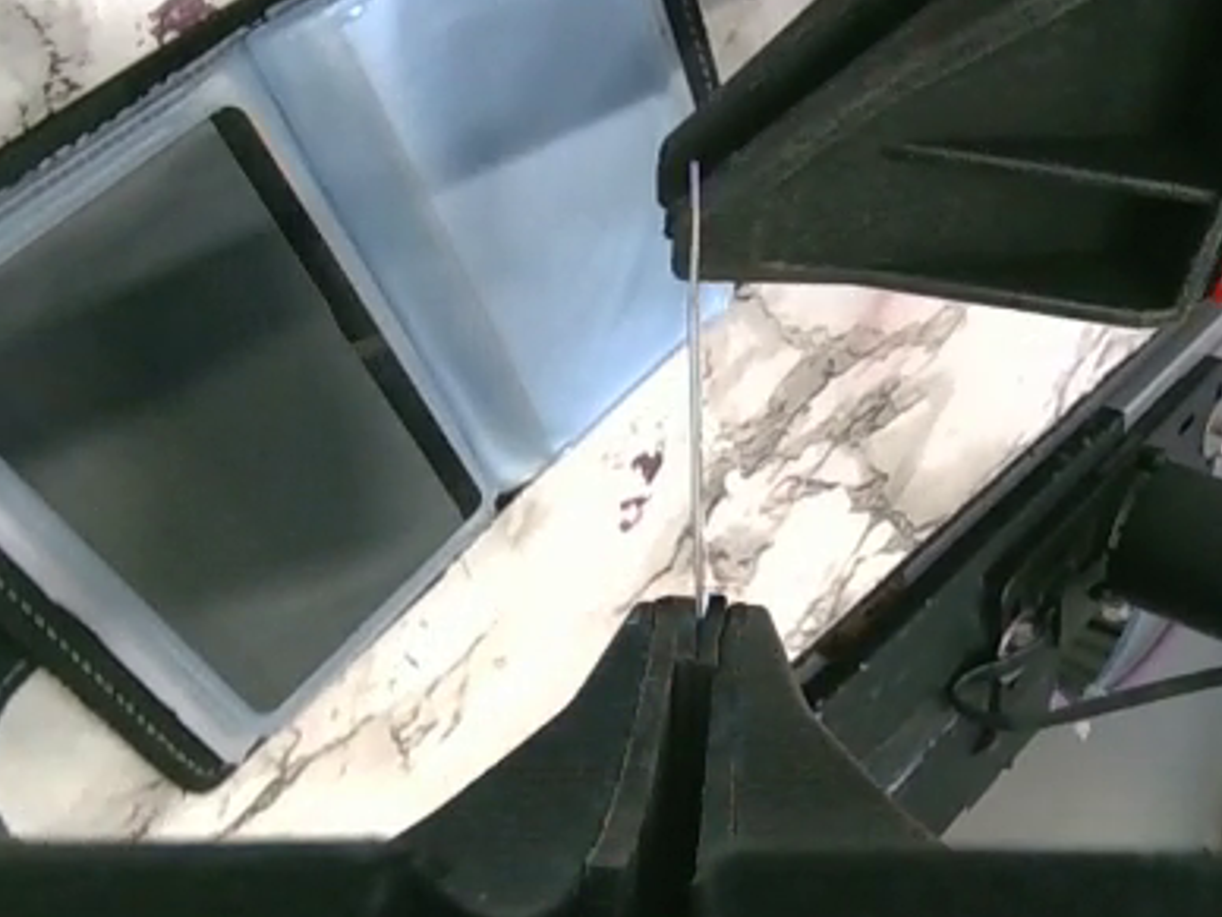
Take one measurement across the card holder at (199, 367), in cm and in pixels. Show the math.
Physical span ~ 9.5 cm
Edge pixels: (139, 67), (443, 564)
Span in pixels = sqrt((443 - 139)**2 + (564 - 67)**2) = 583 px
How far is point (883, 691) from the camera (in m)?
0.408
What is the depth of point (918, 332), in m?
0.353
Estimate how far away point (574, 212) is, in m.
0.221
